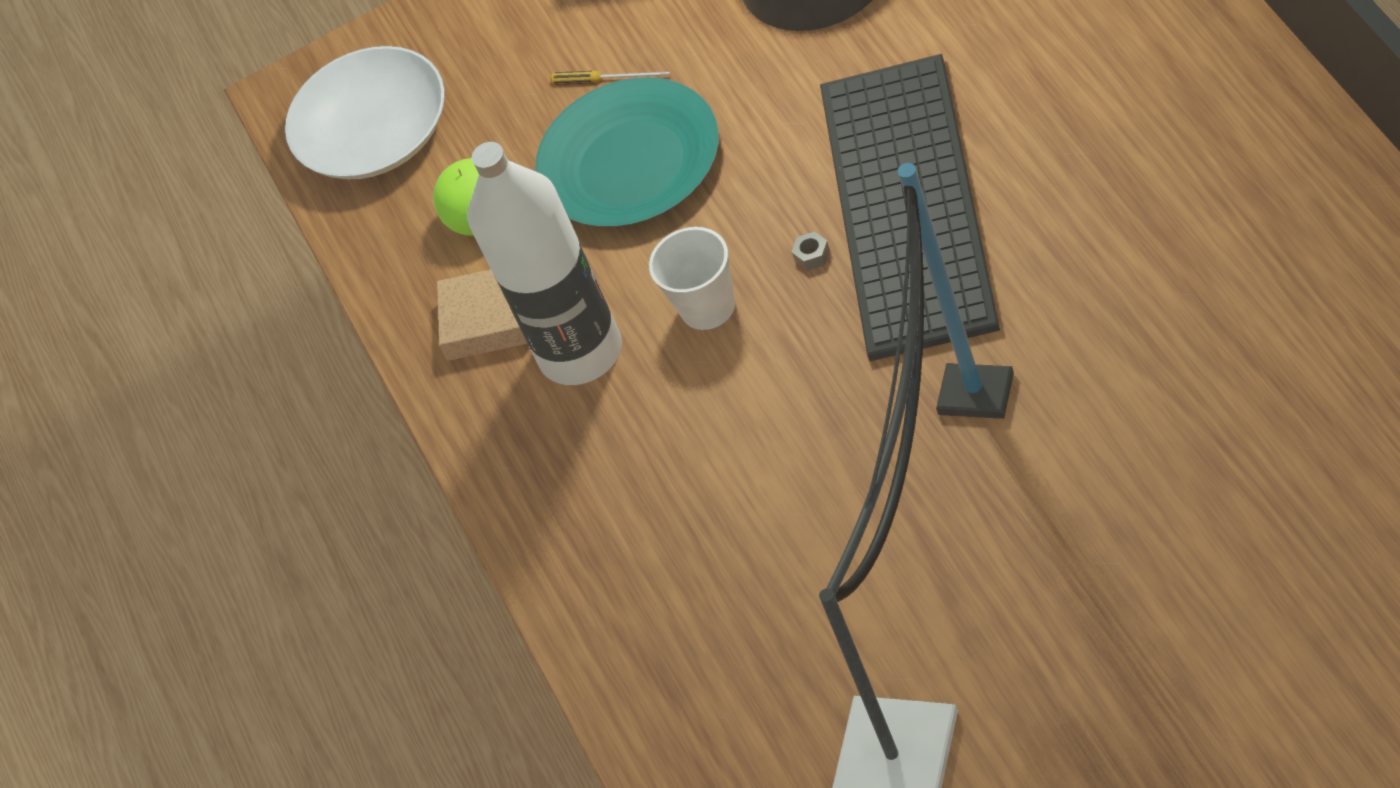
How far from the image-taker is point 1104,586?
2.881m

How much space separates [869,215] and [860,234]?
27 mm

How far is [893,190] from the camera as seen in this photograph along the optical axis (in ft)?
10.444

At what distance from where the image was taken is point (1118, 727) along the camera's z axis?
9.171 ft

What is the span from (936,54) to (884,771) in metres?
0.842

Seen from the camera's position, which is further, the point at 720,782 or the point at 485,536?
the point at 485,536

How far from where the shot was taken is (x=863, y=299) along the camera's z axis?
311.8 cm

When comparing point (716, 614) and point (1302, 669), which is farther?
point (716, 614)

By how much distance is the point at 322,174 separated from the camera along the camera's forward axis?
3.367 meters

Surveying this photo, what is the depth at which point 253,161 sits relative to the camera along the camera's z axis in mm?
4350

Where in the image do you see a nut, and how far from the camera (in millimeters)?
(814, 257), 3159 millimeters

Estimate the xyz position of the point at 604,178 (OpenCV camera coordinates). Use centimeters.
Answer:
(-9.9, -22.3, 330.5)

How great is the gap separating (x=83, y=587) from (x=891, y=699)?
148.6cm

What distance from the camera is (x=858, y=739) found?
2835 mm

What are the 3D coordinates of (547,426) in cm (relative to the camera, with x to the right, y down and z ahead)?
(-15.0, 3.2, 314.2)

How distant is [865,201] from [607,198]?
28.1 centimetres

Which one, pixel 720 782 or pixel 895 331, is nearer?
pixel 720 782

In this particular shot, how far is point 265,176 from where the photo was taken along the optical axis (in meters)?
4.329

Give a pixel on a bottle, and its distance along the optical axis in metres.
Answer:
[541,269], 3.017 metres
